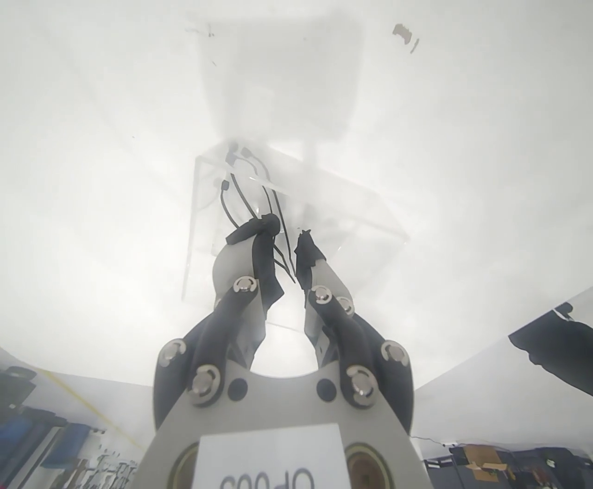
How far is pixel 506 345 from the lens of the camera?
146.1cm

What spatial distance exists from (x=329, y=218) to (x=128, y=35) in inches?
5.13

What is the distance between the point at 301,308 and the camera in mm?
198

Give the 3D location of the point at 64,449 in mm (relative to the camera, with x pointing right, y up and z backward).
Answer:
(-3493, -3271, -3264)

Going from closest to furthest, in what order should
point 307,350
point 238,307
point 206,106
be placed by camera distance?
point 238,307
point 206,106
point 307,350

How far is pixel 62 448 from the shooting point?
3261mm

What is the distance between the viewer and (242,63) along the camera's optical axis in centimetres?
9.2

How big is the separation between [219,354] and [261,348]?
0.673 ft

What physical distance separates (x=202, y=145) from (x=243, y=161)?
2.4cm

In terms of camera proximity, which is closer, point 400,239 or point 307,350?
point 400,239

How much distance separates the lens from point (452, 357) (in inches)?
9.20

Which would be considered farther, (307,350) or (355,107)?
(307,350)

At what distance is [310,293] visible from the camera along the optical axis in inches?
3.57

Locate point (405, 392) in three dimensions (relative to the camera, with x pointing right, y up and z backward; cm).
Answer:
(3.7, -4.7, -6.4)

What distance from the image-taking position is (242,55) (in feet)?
0.30

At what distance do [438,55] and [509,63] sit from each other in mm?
29

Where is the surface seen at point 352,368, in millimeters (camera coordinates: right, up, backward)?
(21, -38, -63)

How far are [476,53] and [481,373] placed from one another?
2.55m

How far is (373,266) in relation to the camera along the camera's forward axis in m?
0.16

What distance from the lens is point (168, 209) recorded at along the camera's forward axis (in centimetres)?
14.1

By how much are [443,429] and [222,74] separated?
13.357 ft

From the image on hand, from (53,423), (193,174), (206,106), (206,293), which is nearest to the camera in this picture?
(206,106)

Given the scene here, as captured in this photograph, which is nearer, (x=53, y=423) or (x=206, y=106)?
(x=206, y=106)
